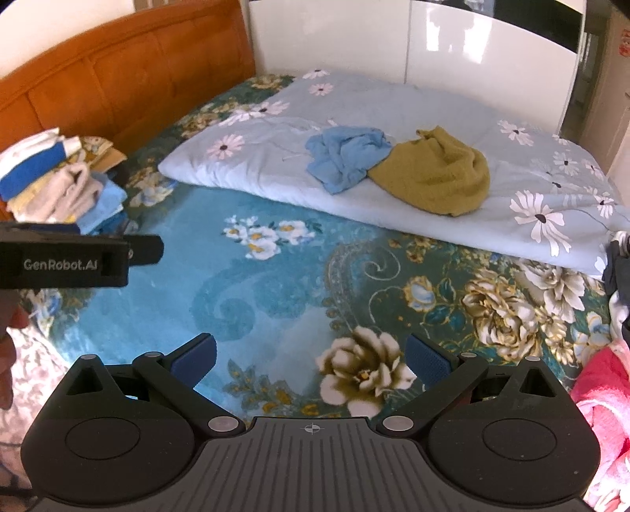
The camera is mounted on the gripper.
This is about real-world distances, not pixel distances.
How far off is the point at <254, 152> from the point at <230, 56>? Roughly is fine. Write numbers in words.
forty inches

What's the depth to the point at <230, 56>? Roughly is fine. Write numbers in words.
fifty inches

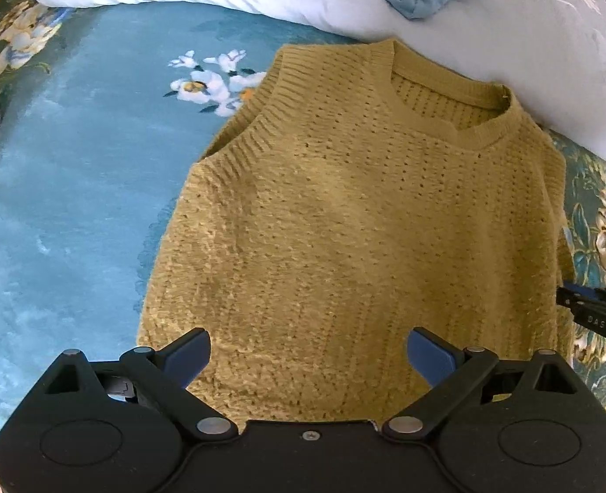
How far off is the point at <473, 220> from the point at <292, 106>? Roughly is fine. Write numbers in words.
eight inches

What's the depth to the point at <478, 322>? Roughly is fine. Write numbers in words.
ten inches

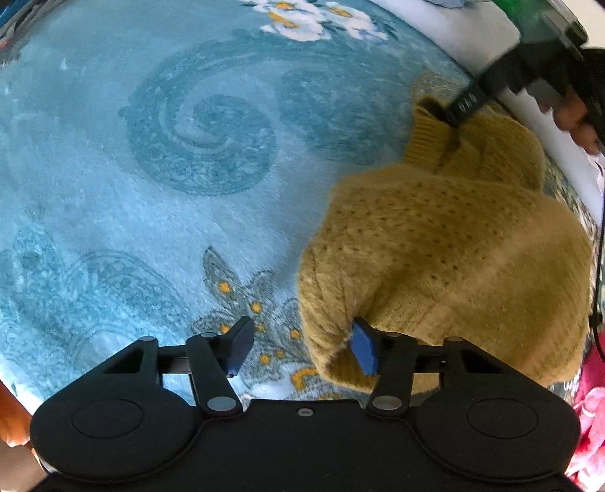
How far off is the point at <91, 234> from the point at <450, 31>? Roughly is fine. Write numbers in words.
twenty inches

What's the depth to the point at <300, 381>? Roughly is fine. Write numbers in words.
eight inches

